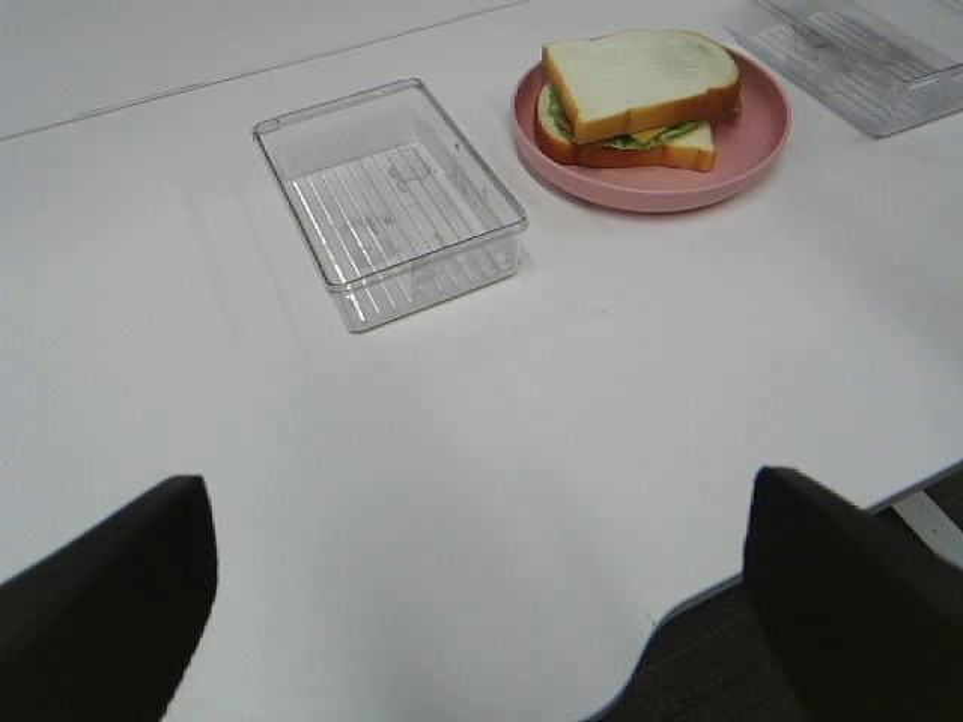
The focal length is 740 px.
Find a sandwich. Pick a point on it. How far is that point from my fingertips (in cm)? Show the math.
Where the fingertips would meet: pixel (478, 523), depth ≈ 12.1 cm
Sandwich: pixel (629, 98), depth ≈ 53.5 cm
Ahead = object depth - fingertip depth = 53.5 - 12.1 = 41.4 cm
Right of the fingertips ≈ 10.8 cm
Down from the fingertips ≈ -19.7 cm
Straight-line distance = √(ahead² + right² + down²) = √(41.4² + 10.8² + (-19.7)²) = 47.1 cm
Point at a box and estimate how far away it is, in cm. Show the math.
Position in the image: (410, 224)
Edge pixels: (304, 237), (477, 155)
Span in the image = √((477 - 304)² + (237 - 155)²) = 191 px
True span ≈ 13.6 cm
Depth = focal length × true span / span in the image = 740 × 13.6 / 191 = 52.7 cm
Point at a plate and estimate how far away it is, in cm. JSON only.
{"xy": [750, 142], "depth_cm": 57.1}
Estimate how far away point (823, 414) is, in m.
0.42
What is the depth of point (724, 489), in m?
0.39
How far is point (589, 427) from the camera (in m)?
0.42
